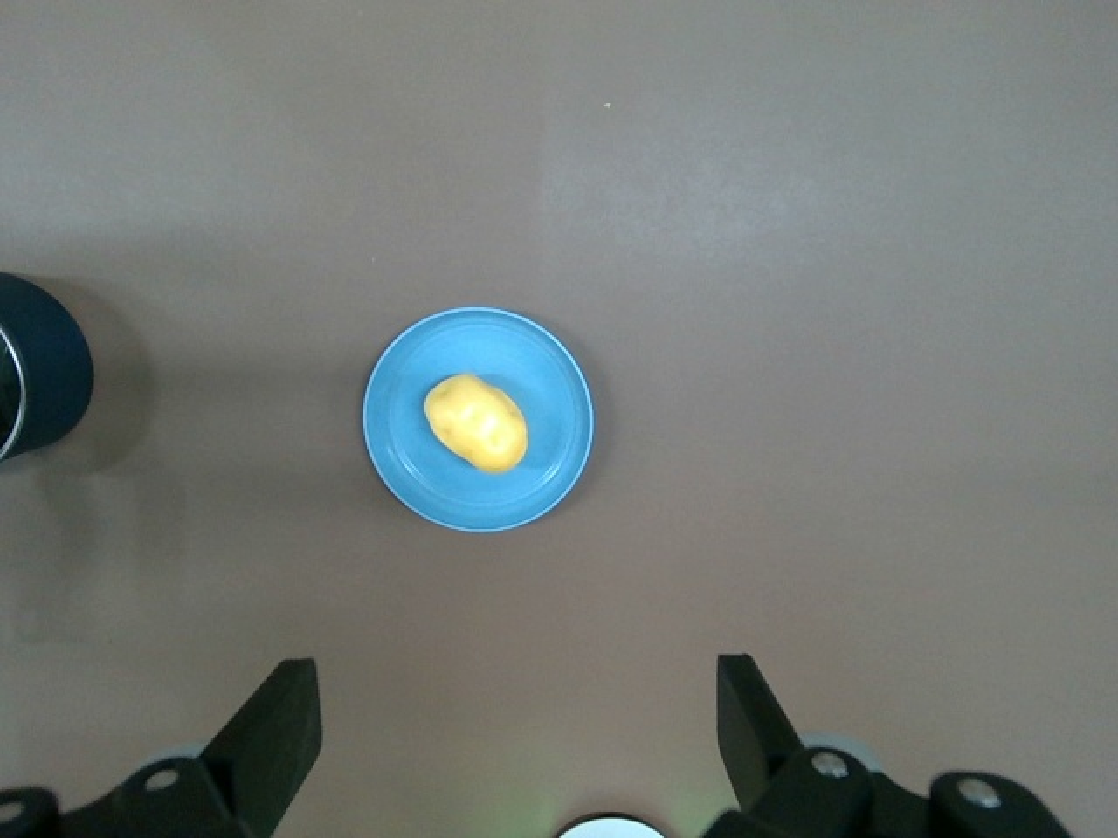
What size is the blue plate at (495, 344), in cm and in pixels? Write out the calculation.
Actual size ≈ 19.6 cm
Edges: (364, 419), (593, 419)
Size in the image = 593 − 364 = 229 px
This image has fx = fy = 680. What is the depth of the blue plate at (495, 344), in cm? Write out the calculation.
Distance = focal length × actual size ÷ size in the image = 680 × 19.6 ÷ 229 = 58.2 cm
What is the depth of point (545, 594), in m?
0.632
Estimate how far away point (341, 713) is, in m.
0.662
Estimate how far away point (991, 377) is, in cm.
58.3
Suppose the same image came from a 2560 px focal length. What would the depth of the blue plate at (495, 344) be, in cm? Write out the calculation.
Distance = focal length × actual size ÷ size in the image = 2560 × 19.6 ÷ 229 = 219.1 cm
